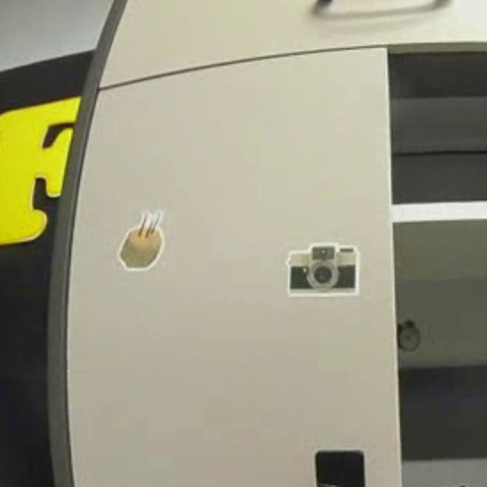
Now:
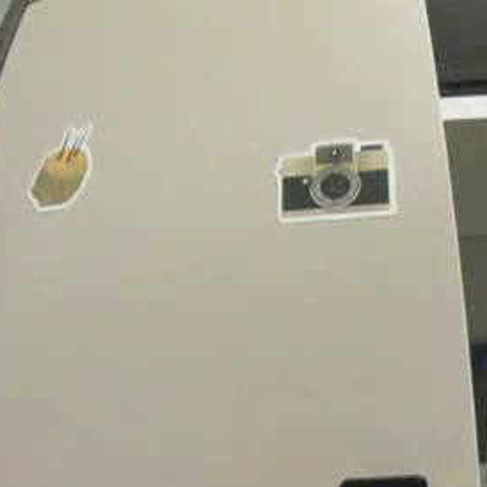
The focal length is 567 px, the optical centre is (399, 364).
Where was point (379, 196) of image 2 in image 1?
[349, 283]
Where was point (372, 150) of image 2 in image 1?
[346, 251]
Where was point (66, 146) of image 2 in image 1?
[144, 225]
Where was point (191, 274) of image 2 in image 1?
[229, 324]
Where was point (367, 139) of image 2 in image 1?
[343, 243]
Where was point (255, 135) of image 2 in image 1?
[270, 230]
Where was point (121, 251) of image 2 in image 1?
[183, 305]
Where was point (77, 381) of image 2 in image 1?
[150, 387]
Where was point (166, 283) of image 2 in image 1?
[213, 328]
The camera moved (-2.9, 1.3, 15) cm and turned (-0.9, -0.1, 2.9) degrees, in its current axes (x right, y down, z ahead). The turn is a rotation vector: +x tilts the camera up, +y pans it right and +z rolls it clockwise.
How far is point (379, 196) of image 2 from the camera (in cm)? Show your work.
Same point in image 1: (349, 283)
Lens distortion: too large to triangulate
Depth by eye ≈ 23.2 cm
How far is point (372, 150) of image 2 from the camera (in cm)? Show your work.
Same point in image 1: (346, 251)
Lens distortion: too large to triangulate
Depth by eye ≈ 23.3 cm
